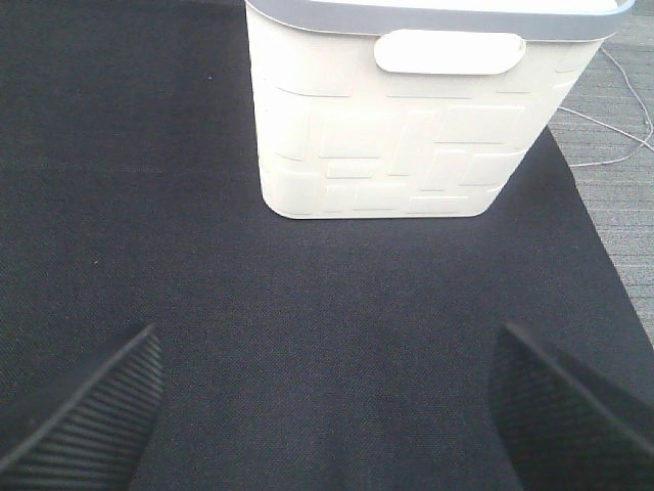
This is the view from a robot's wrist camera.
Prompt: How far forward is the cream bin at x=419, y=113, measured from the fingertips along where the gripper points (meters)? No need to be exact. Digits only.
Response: 0.25

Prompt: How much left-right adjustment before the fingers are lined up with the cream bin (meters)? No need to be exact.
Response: 0.07 right

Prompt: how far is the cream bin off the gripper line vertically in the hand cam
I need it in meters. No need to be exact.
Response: 0.02 up

